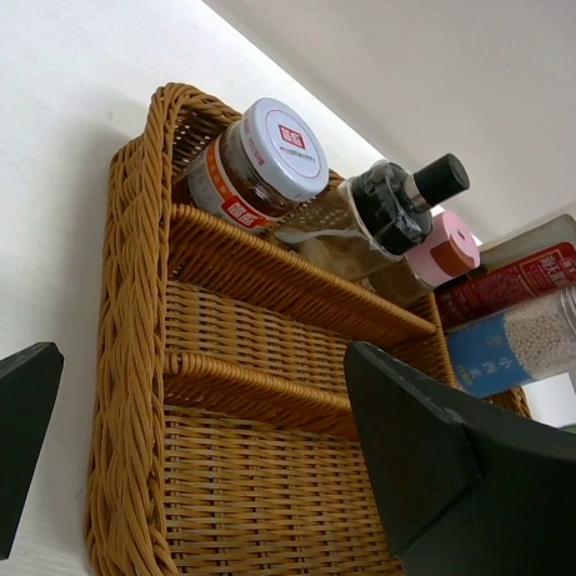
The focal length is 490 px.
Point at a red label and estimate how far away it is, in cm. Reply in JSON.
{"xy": [556, 268], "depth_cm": 37.0}
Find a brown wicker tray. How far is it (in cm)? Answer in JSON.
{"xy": [229, 482], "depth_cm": 27.0}
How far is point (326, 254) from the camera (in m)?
0.334
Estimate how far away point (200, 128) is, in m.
0.322
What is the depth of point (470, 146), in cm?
63.9
